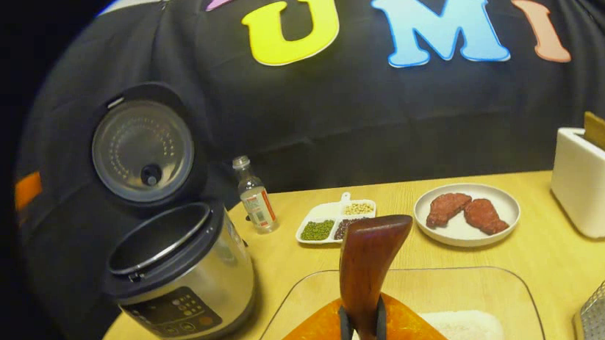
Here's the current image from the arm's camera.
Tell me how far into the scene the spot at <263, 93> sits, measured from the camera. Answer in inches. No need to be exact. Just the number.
29
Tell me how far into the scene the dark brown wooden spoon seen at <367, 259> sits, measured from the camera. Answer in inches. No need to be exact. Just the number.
4
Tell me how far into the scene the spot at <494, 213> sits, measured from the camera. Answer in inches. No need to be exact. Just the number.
12
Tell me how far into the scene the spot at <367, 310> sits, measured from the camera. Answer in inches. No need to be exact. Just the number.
4
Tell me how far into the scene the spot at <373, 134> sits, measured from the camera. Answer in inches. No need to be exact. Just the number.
25
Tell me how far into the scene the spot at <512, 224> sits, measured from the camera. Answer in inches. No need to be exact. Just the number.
10
